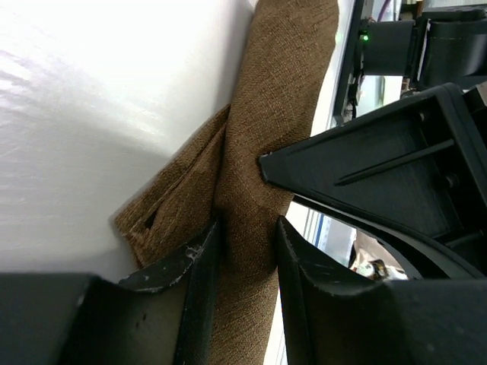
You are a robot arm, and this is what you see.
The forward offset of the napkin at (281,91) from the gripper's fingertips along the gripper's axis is 4.1 cm.
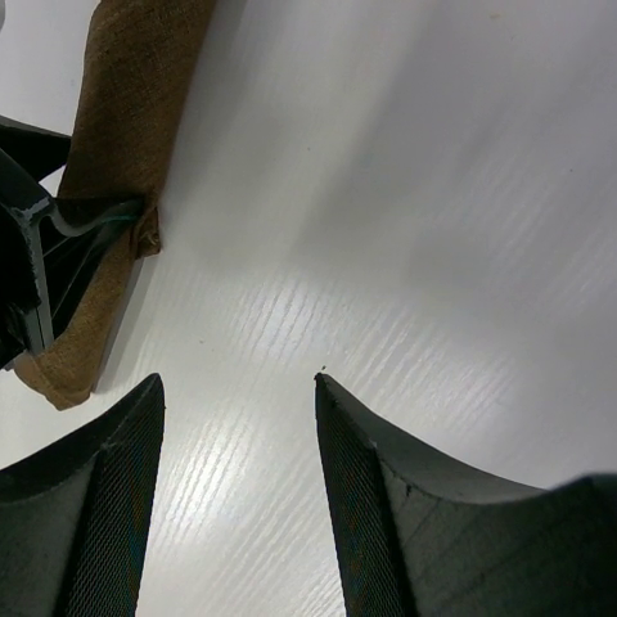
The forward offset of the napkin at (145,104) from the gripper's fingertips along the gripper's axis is 11.9 cm.
